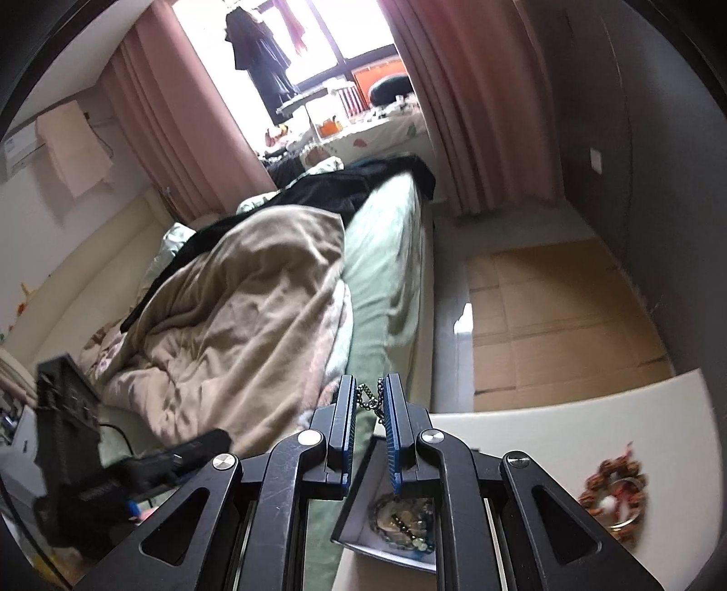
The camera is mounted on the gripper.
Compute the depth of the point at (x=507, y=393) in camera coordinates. 27.6 in.
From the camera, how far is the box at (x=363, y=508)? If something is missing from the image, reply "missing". 8.9 in.
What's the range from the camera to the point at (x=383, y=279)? 21.8 in.
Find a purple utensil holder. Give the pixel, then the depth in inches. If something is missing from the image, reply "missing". missing
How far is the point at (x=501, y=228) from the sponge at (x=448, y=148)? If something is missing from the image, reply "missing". missing
